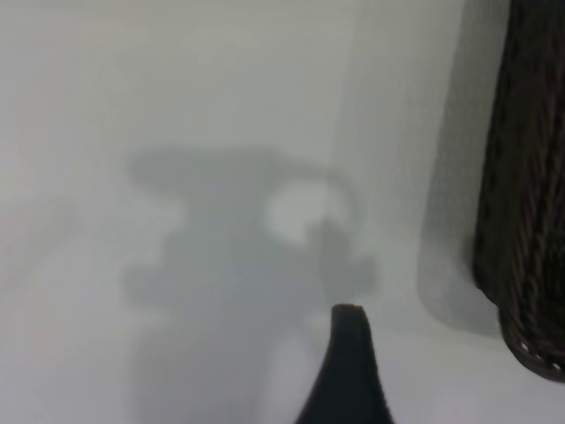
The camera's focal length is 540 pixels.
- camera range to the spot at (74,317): 35 centimeters
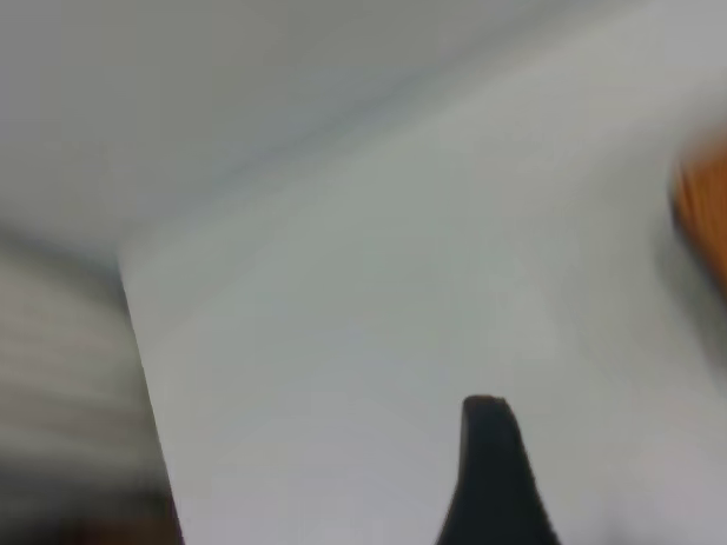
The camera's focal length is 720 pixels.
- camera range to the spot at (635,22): 68 centimeters
